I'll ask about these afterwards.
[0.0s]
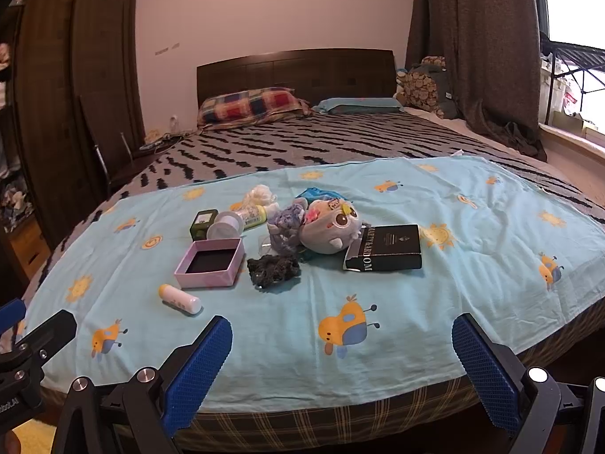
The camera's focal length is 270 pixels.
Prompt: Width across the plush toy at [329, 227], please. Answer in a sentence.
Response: A grasp on the plush toy at [329, 227] requires a jaw opening of about 6.6 cm.

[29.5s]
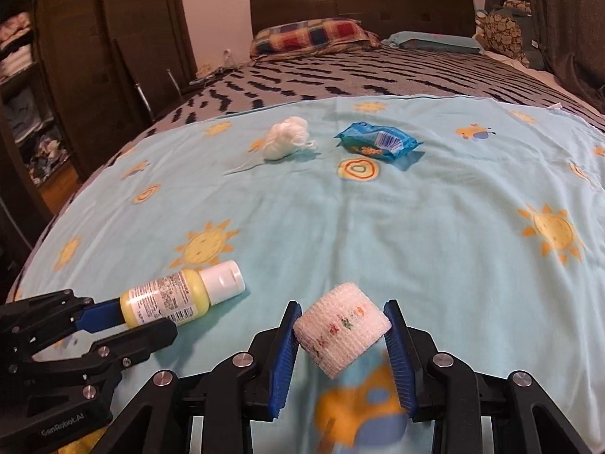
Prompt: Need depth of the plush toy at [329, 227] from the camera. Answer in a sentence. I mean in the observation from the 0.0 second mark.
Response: The camera is separated from the plush toy at [329, 227] by 30.4 cm.

